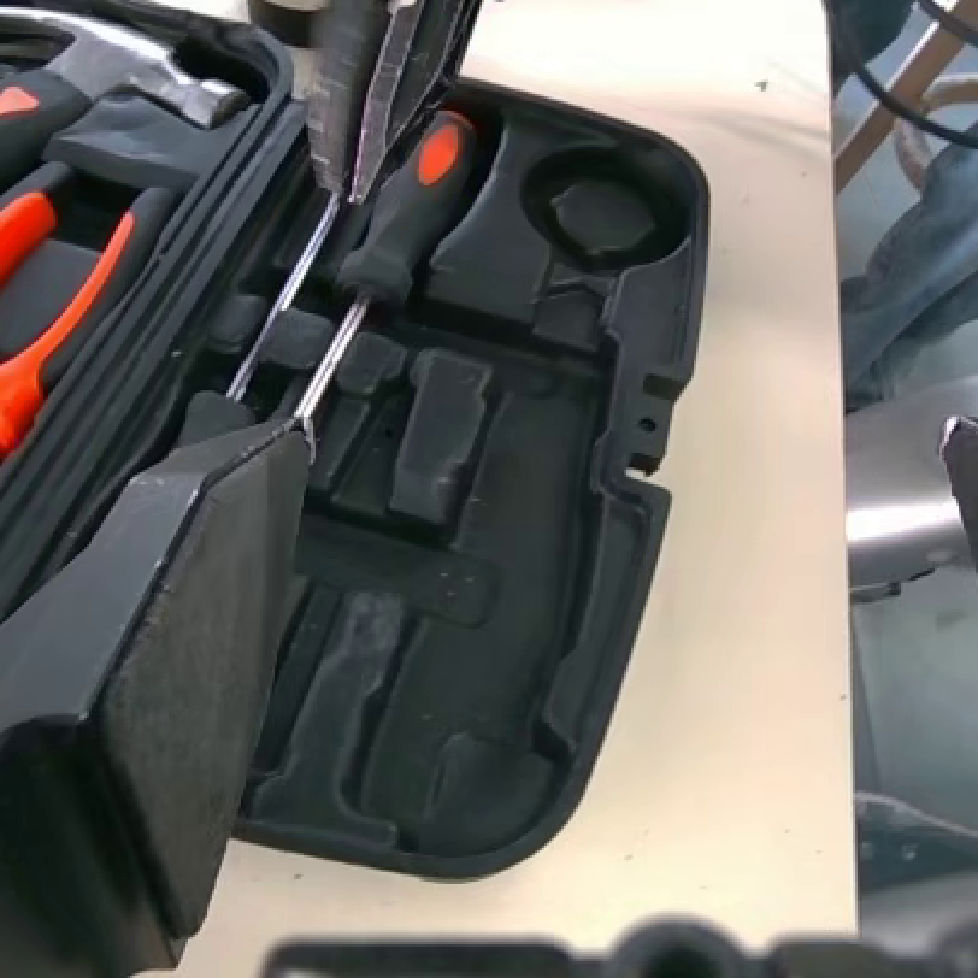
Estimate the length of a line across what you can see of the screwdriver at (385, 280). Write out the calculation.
Actual size ~ 2.1 cm
Opposite edges: (348, 256), (407, 294)
Apparent size = sqrt((407 - 348)**2 + (294 - 256)**2) = 70 px
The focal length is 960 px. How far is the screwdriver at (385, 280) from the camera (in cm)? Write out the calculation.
Depth = focal length * actual size / apparent size = 960 * 2.1 / 70 = 28.8 cm
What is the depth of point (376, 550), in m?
0.237
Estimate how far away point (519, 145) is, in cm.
30.3
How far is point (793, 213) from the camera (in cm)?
33.4
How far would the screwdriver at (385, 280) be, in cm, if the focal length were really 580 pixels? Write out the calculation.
Depth = focal length * actual size / apparent size = 580 * 2.1 / 70 = 17.4 cm
